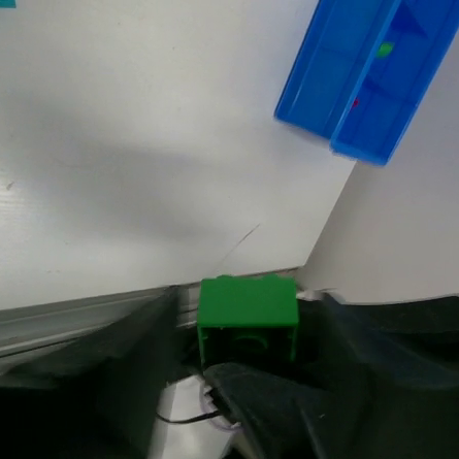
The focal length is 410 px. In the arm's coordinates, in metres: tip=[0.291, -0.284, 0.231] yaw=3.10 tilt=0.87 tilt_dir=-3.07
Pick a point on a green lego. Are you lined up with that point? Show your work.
Green lego: at (248, 317)
Where the gripper would land, going straight down: (246, 296)
Error right in the image ≈ -0.006 m
Error up in the image ≈ 0.001 m
Image right, in the arm's axes = (cos(yaw), sin(yaw)) = (cos(3.10), sin(3.10)) = (-0.999, 0.042)
Image up, in the arm's axes = (-sin(yaw), cos(yaw)) = (-0.042, -0.999)
Move = error right × image right + error up × image up = -0.006 × (-0.999, 0.042) + 0.001 × (-0.042, -0.999) = (0.006, -0.001) m
Target = tip + move = (0.291, -0.284) + (0.006, -0.001) = (0.297, -0.285) m
Length of the move = √(0.006² + (-0.001)²) = 0.006 m
Lined up (within 0.02 m)? 0.006 < 0.02, so yes
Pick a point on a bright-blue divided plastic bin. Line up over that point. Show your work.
Bright-blue divided plastic bin: at (341, 77)
Where the gripper would land, going straight down: (246, 296)
Error right in the image ≈ 0.302 m
Error up in the image ≈ -0.052 m, after correcting for the viewing angle (in raw pixels, the point is above the landing spot)
Image right, in the arm's axes = (cos(yaw), sin(yaw)) = (cos(3.10), sin(3.10)) = (-0.999, 0.042)
Image up, in the arm's axes = (-sin(yaw), cos(yaw)) = (-0.042, -0.999)
Move = error right × image right + error up × image up = 0.302 × (-0.999, 0.042) + (-0.052) × (-0.042, -0.999) = (-0.300, 0.065) m
Target = tip + move = (0.291, -0.284) + (-0.300, 0.065) = (-0.009, -0.219) m
Length of the move = √((-0.300)² + 0.065²) = 0.307 m
Lined up already (within 0.02 m)? 0.307 ≥ 0.02, so no
